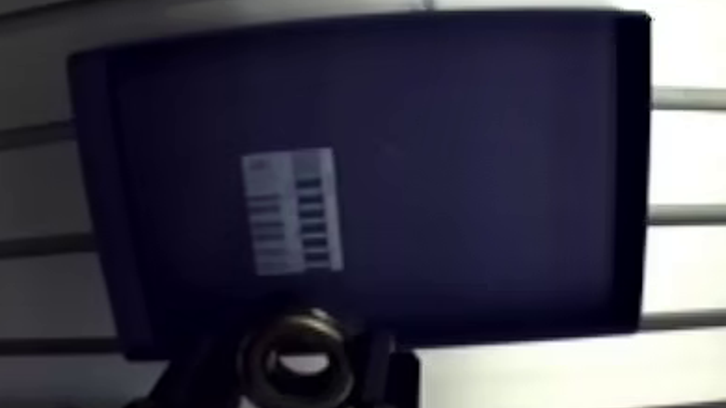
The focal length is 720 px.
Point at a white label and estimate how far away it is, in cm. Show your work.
Pixel: (287, 177)
Edges: (287, 152), (297, 273)
Apparent span = √((297 − 287)² + (273 − 152)²) = 121 px
True span ≈ 4.9 cm
Depth = focal length × true span ÷ apparent span = 720 × 4.9 ÷ 121 = 29.2 cm
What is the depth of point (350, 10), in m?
0.253
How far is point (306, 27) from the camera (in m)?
0.243
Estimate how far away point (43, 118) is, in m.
0.262
